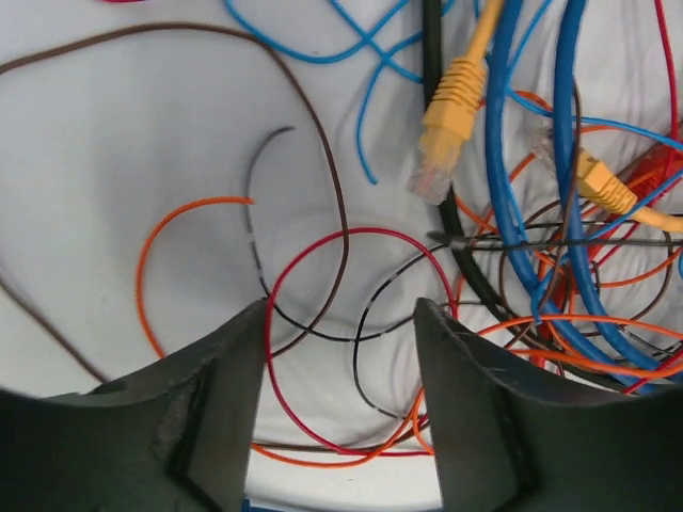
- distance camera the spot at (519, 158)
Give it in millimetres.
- 152 millimetres
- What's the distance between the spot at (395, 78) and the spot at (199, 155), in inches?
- 2.7 inches
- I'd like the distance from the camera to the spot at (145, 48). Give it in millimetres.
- 121 millimetres
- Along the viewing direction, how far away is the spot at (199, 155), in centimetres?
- 13.3 centimetres
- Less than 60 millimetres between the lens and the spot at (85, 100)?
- no
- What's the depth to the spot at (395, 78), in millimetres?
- 137 millimetres
